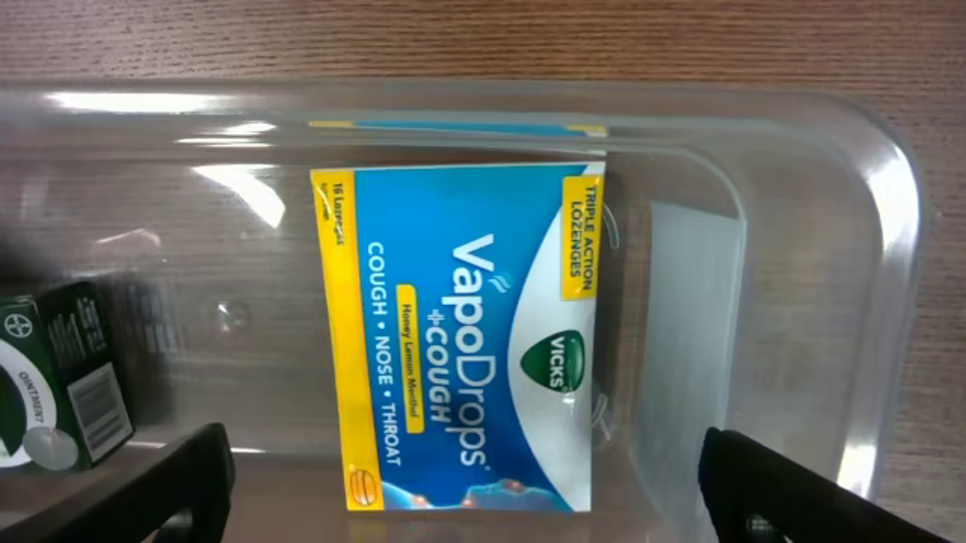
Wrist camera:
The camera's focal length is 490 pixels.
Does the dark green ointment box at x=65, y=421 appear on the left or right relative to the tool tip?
left

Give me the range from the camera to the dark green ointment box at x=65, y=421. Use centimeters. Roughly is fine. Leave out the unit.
16

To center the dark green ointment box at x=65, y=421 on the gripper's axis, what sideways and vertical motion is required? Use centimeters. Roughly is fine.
left by 14, down by 4

